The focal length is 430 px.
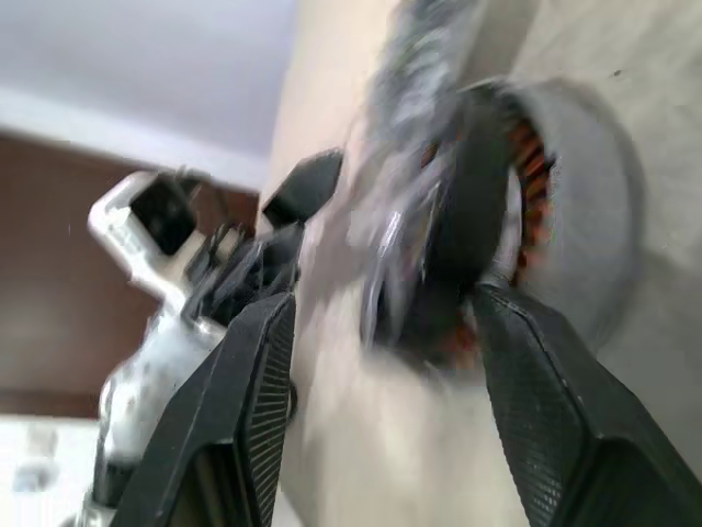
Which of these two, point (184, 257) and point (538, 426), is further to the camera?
point (184, 257)

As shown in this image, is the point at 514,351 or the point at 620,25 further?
the point at 620,25

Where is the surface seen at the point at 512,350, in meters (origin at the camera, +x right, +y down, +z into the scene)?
(0.030, 0.016, 0.078)

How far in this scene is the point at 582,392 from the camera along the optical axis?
0.204 feet

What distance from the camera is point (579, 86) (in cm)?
13.2

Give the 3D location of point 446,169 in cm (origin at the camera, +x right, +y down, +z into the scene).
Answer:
(2.2, -2.1, 9.6)

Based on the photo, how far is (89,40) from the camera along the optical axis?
0.853 meters

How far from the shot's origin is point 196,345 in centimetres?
26.6

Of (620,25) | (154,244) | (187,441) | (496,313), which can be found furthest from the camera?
(154,244)

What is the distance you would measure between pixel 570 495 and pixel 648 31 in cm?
11.8

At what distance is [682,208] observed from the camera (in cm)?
9.5

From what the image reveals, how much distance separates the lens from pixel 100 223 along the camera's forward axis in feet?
0.805

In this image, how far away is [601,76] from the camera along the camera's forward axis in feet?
0.408

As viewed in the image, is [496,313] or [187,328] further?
[187,328]

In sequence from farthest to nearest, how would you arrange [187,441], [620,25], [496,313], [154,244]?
[154,244], [620,25], [496,313], [187,441]

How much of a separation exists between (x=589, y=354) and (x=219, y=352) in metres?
0.061

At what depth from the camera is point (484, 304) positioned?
0.090 m

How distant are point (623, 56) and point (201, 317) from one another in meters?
0.206

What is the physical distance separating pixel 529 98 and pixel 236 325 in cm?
8.8

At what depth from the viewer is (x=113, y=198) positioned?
0.248 m

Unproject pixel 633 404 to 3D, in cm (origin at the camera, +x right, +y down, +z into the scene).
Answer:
(4.2, 2.0, 6.2)

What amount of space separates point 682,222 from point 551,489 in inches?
2.68
